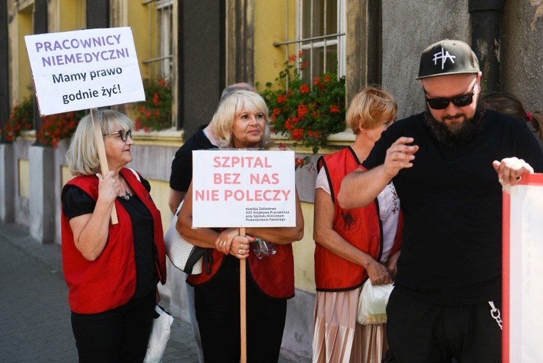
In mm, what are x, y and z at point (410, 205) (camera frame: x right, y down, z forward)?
(542, 95, 2746)

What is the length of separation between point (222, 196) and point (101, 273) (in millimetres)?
741

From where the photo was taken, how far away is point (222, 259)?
358cm

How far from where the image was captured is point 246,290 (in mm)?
3545

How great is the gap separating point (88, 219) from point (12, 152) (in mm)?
11778

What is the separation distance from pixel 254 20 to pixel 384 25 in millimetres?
1877

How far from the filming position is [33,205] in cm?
1214

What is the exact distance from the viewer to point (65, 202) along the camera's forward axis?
3.54 metres

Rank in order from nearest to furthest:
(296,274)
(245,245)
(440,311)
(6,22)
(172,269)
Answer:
1. (440,311)
2. (245,245)
3. (296,274)
4. (172,269)
5. (6,22)

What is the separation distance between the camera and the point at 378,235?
3.62m

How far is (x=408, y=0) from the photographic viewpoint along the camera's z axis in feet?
14.6

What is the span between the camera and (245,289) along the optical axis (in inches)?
134

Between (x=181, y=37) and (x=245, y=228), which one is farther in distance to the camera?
(x=181, y=37)

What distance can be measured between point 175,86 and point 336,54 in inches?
95.3

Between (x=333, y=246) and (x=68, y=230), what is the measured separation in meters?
1.35

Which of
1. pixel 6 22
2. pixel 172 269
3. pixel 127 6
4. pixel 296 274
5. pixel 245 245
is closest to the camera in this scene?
pixel 245 245

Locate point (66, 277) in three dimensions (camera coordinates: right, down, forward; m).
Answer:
(-1.05, 0.49, 3.61)

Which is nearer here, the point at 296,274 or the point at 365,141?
the point at 365,141

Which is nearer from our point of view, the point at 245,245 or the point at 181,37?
the point at 245,245

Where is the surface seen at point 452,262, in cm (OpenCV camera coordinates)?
(68, 30, 262)

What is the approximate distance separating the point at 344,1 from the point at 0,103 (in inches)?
436

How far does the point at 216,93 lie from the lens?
22.2 feet

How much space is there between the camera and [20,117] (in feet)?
44.4
